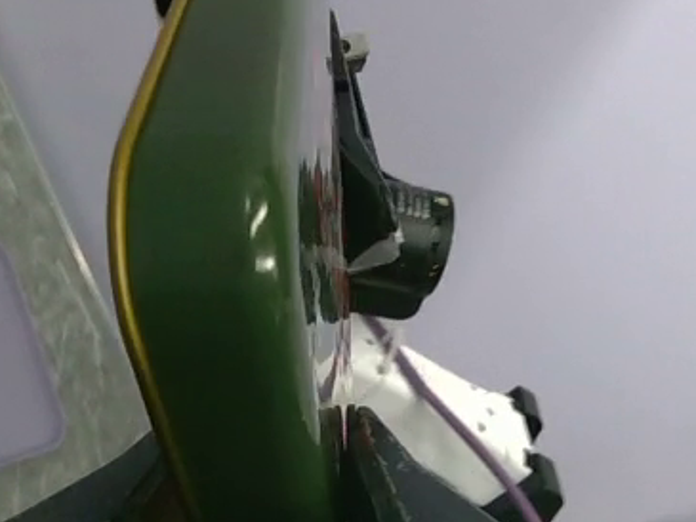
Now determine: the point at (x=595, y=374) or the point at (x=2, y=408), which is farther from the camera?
the point at (x=595, y=374)
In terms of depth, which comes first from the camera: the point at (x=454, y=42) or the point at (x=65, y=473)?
the point at (x=65, y=473)
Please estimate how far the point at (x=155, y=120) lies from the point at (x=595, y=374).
85 cm
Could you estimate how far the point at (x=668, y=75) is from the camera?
80 cm
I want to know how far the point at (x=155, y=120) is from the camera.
9 cm
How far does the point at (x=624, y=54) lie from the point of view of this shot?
81 cm
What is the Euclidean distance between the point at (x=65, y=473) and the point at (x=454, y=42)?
60 cm
